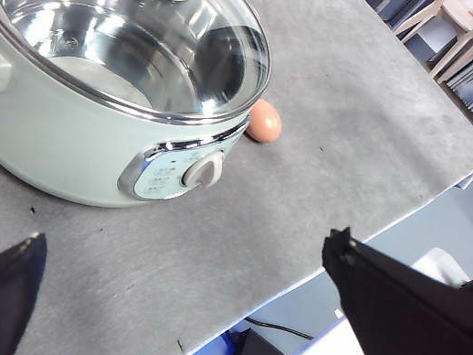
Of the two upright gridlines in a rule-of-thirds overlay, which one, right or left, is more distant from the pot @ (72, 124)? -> right
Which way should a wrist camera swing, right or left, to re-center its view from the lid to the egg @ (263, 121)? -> right
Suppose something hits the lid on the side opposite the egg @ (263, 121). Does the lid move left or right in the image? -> right
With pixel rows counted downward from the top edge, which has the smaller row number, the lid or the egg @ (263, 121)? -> the lid
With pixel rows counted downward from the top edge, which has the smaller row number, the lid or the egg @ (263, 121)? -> the lid
